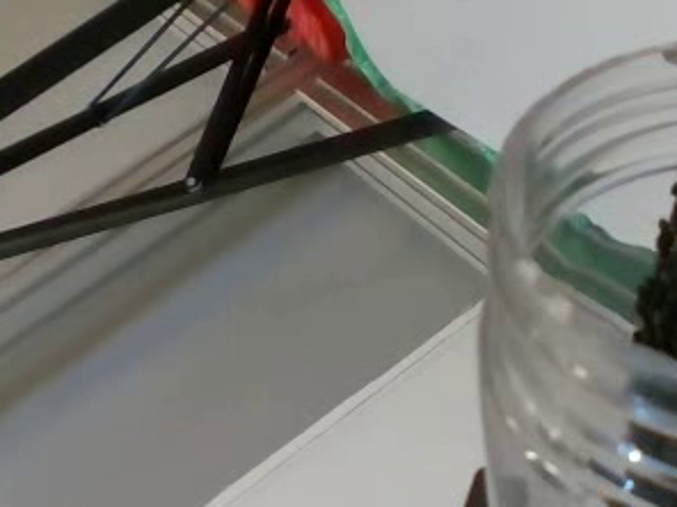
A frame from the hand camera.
Could you check if pixel (508,49) is closer to the camera than 100 centimetres? Yep
Report the depth value at pixel (396,220). 105.8 centimetres
Would pixel (348,279) be more than 200 centimetres from the camera in this shot? Nope
how far away is pixel (138,371) from the camera in this shot 104.4 centimetres
How distant is pixel (396,220) from pixel (138,371)? 22.4 centimetres
Compute the depth of pixel (69,195) in camera coordinates. 115.1 centimetres
Under 100 centimetres from the camera, pixel (486,17)? Yep
